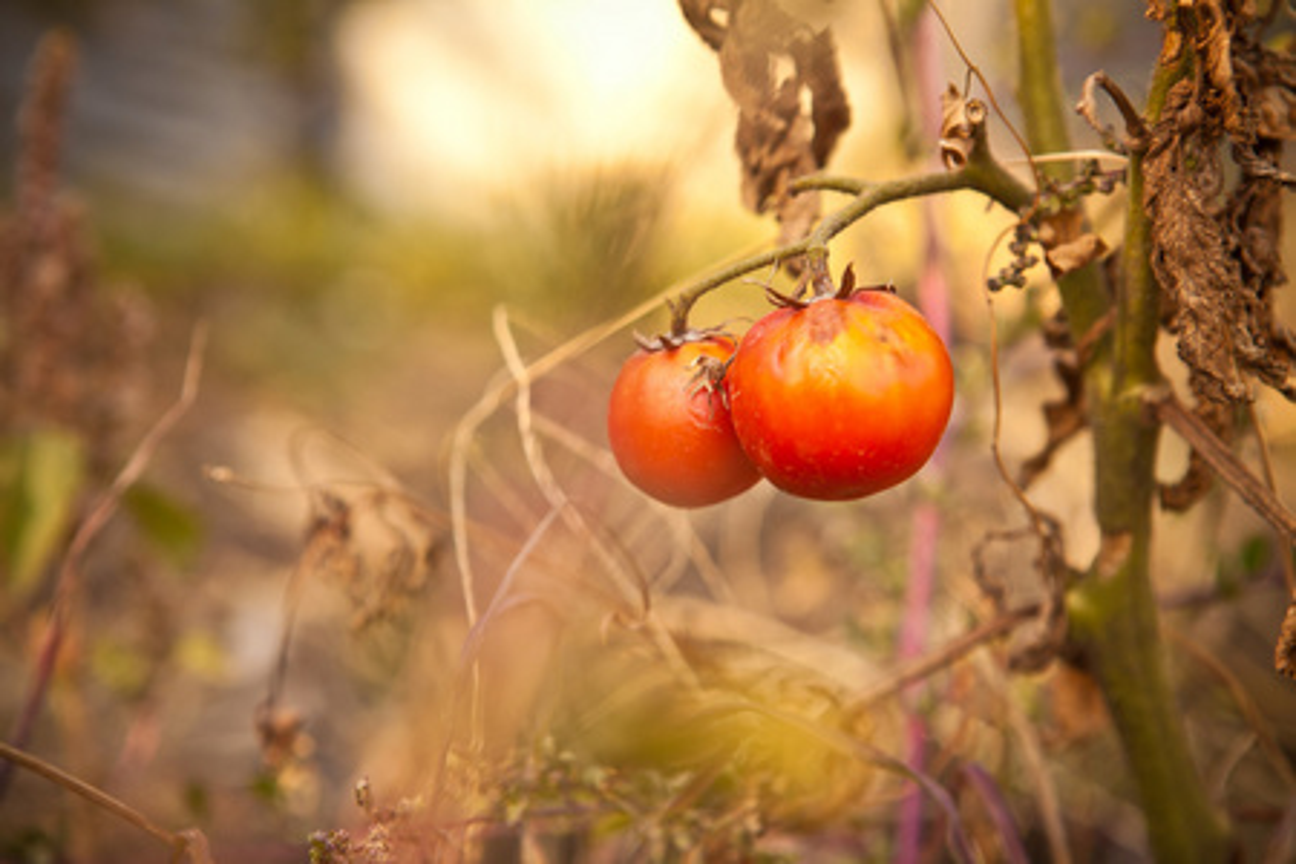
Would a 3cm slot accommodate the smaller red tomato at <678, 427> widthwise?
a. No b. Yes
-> a
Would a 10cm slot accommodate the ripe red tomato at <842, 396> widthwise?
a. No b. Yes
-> b
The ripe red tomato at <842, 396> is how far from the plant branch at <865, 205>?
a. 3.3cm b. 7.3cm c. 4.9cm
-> c
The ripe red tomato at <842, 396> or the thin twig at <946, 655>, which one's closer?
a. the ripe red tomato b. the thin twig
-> a
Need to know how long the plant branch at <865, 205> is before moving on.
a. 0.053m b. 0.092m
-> b
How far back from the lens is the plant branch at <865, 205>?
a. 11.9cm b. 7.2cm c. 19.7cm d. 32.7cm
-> d
